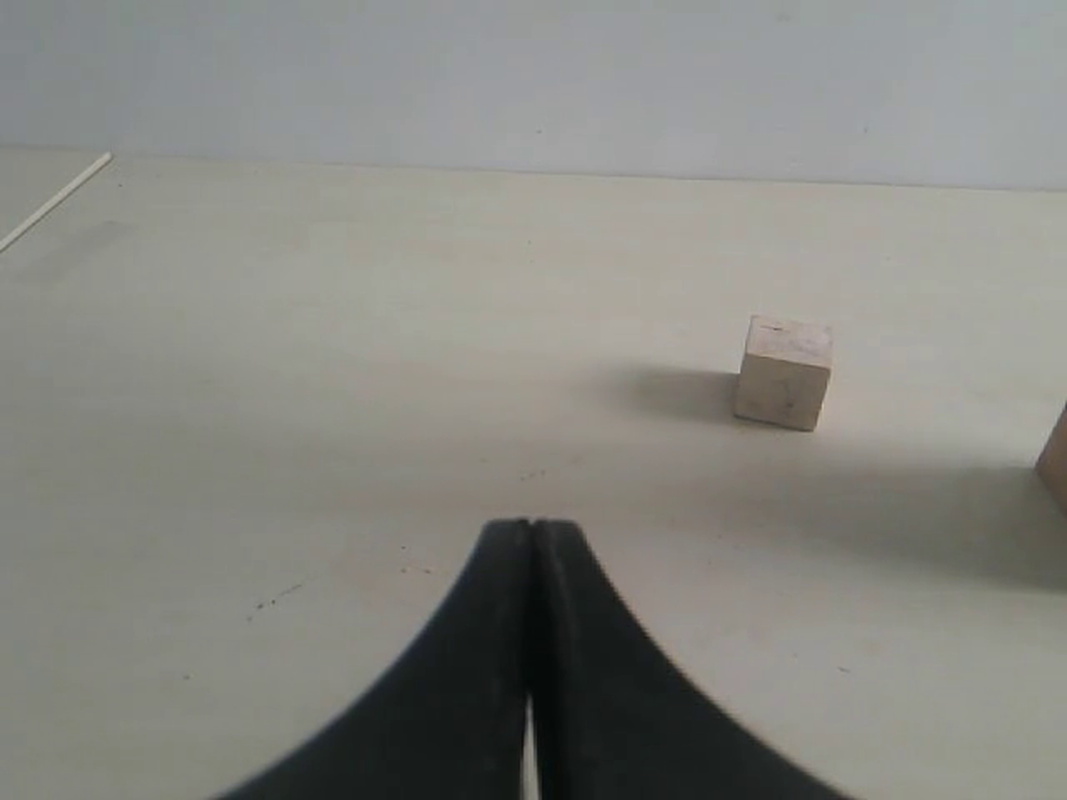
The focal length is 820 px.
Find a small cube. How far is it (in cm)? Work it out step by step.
Position in the image: (784, 382)
Opposite edges: (774, 423), (795, 322)
Apparent size = √((795 - 774)² + (423 - 322)²) = 103 px
Physical size ≈ 5.2 cm
Depth = focal length · physical size / apparent size = 820 · 5.2 / 103 = 41.4 cm
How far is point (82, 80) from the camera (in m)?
0.65
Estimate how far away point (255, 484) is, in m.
0.37
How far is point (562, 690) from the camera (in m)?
0.07
